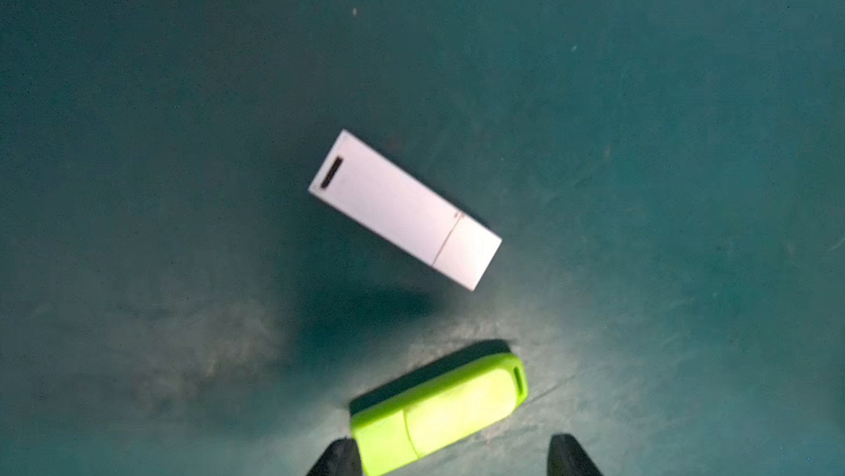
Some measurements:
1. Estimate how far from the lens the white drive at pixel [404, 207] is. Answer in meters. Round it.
0.11 m
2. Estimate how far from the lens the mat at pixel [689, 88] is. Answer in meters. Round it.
0.14 m
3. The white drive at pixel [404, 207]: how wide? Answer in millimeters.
18 mm
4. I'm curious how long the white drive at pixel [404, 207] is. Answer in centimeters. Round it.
6 cm
